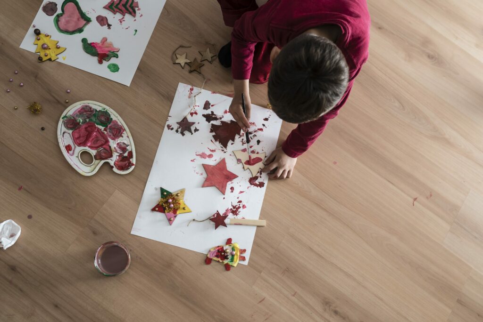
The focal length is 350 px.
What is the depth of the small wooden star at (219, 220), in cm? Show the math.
Edges: (217, 210), (217, 228)
Real size ≈ 4.4 cm
Size in the image = 228 - 210 = 18 px
Distance = focal length · real size / size in the image = 350 · 4.4 / 18 = 85.6 cm
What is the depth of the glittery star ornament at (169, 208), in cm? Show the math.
Edges: (151, 210), (191, 210)
Real size ≈ 10.0 cm
Size in the image = 191 - 151 = 40 px
Distance = focal length · real size / size in the image = 350 · 10.0 / 40 = 87.5 cm
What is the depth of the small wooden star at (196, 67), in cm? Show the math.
Edges: (188, 72), (203, 63)
Real size ≈ 4.8 cm
Size in the image = √((203 - 188)² + (72 - 63)²) = 17 px
Distance = focal length · real size / size in the image = 350 · 4.8 / 17 = 98.8 cm
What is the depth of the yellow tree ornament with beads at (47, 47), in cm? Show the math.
Edges: (39, 29), (39, 61)
Real size ≈ 8.6 cm
Size in the image = 61 - 29 = 32 px
Distance = focal length · real size / size in the image = 350 · 8.6 / 32 = 94.1 cm
